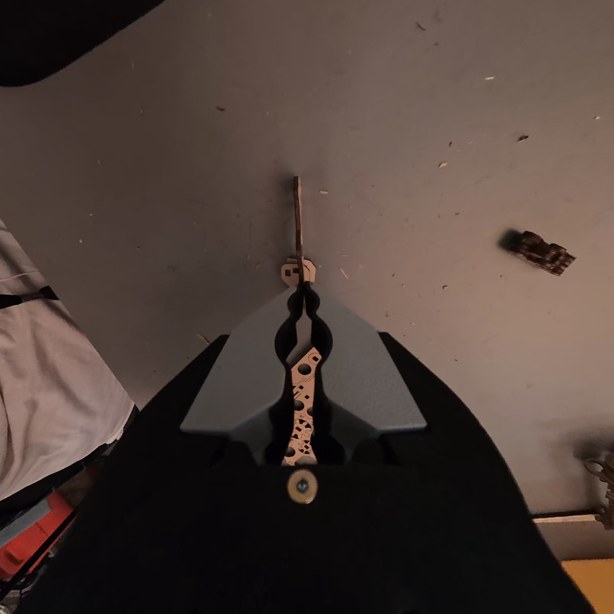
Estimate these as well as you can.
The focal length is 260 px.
Along the viewing direction, how far away is the spot at pixel (326,60)? Roughly is fine. About 0.13 m
Along the viewing direction, how far away is the spot at pixel (334,44)? Roughly is fine. About 0.12 m
Along the viewing direction, how far away is the spot at pixel (386,264)? Roughly is fine. About 0.16 m
